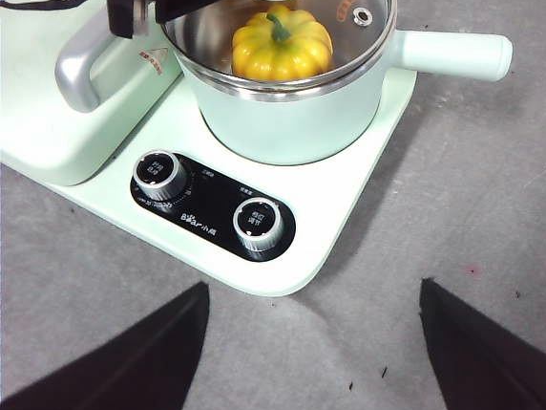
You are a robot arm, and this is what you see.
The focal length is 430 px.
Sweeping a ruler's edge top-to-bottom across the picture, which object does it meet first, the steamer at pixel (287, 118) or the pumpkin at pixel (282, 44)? the pumpkin
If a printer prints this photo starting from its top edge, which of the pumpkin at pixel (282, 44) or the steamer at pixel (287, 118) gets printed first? the pumpkin
